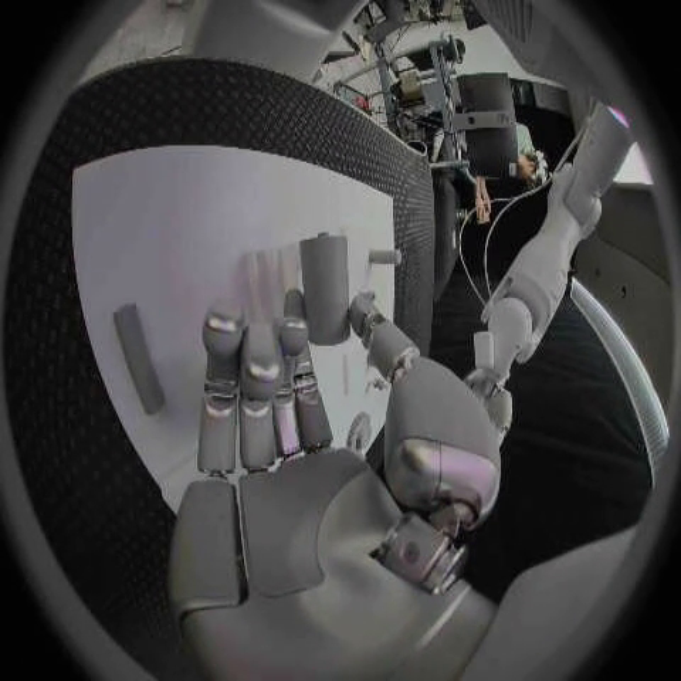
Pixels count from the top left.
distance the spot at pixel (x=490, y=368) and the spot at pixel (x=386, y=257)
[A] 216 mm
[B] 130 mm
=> A
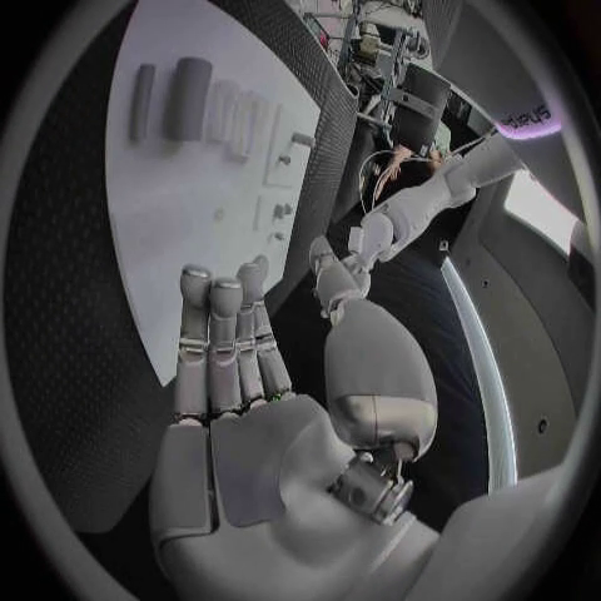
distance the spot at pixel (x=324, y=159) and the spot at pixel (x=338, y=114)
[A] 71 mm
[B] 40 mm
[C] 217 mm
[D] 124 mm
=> D
